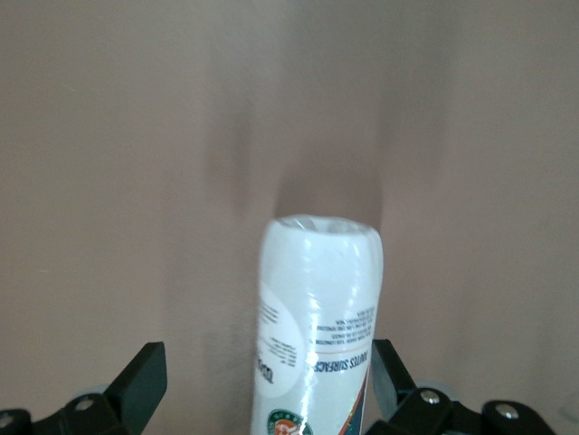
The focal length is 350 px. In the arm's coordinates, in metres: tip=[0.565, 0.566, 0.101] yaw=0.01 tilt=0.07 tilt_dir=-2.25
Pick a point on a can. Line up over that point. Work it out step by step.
Can: at (321, 300)
Spot straight below the gripper: (274, 312)
Error right in the image: about 0.026 m
Error up in the image: about 0.010 m
Image right, in the arm's axes = (cos(yaw), sin(yaw)) = (cos(0.01), sin(0.01)) = (1.000, 0.010)
Image up, in the arm's axes = (-sin(yaw), cos(yaw)) = (-0.010, 1.000)
Move = error right * image right + error up * image up = 0.026 * (1.000, 0.010) + 0.010 * (-0.010, 1.000) = (0.026, 0.010) m
New position = tip + move = (0.565, 0.566) + (0.026, 0.010) = (0.591, 0.576) m
Length of the move = sqrt(0.026^2 + 0.010^2) = 0.028 m
Lined up before moving (within 0.02 m)? 0.028 >= 0.02, so no
